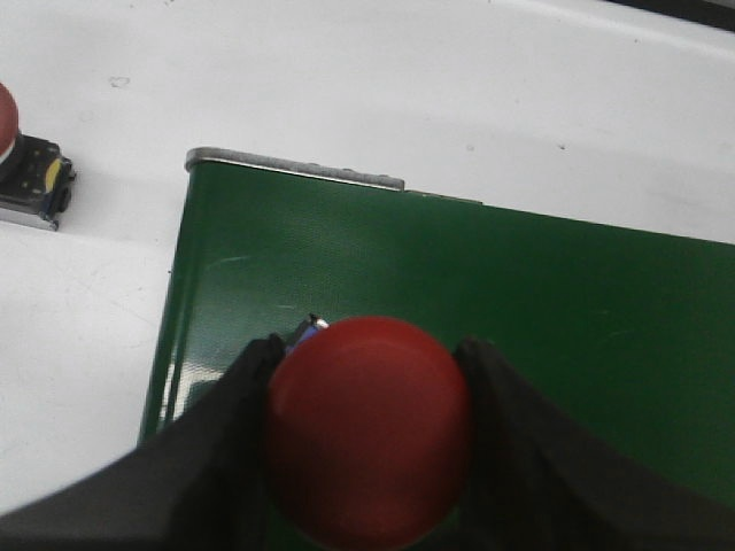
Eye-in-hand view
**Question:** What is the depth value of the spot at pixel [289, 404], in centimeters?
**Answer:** 10.2 centimeters

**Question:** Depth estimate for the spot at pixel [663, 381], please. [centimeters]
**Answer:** 21.7 centimeters

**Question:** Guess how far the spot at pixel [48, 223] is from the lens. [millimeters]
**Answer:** 243 millimeters

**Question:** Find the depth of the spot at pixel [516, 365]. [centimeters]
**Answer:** 20.7 centimeters

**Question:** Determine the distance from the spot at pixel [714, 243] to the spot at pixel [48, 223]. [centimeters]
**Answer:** 28.1 centimeters

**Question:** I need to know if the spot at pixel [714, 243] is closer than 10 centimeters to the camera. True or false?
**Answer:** False

